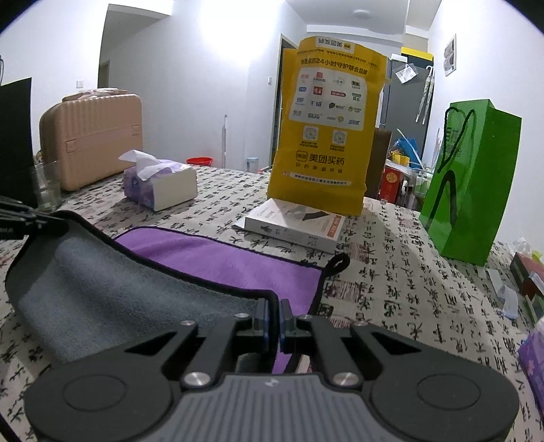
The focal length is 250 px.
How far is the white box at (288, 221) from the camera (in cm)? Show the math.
Physical size ≈ 13.3 cm
Edge pixels: (251, 211), (339, 235)
Size in pixels = sqrt((339 - 251)^2 + (235 - 211)^2) = 91 px
Distance from the camera = focal length * physical size / size in pixels = 250 * 13.3 / 91 = 36.5 cm
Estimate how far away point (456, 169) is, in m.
0.34
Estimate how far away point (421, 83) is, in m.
2.04
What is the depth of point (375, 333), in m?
0.08
